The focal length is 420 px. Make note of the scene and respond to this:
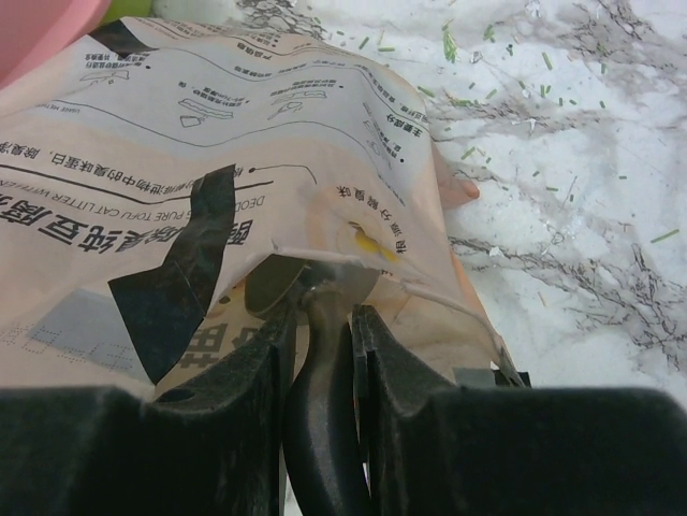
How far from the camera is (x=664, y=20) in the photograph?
0.869 ft

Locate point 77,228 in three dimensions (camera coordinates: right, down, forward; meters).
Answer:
(-0.091, -0.011, 0.142)

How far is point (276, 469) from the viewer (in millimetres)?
100

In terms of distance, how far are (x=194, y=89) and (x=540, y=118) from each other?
22.2 cm

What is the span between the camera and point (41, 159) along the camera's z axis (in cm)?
15.3

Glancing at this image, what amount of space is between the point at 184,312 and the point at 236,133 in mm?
85

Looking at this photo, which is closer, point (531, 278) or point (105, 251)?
point (105, 251)

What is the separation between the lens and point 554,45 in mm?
275

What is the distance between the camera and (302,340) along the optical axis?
135 millimetres

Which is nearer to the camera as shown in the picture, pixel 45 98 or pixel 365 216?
pixel 365 216

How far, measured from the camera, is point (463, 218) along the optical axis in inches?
11.86

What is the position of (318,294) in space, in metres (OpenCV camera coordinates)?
(-0.010, 0.012, 0.153)

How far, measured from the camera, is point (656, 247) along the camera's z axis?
289 mm

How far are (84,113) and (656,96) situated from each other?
1.078 ft

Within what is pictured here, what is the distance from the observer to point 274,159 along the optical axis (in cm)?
14.4

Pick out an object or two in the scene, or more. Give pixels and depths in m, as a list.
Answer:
- dark handle (322, 366): 0.112 m

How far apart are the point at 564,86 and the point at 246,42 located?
0.678 feet
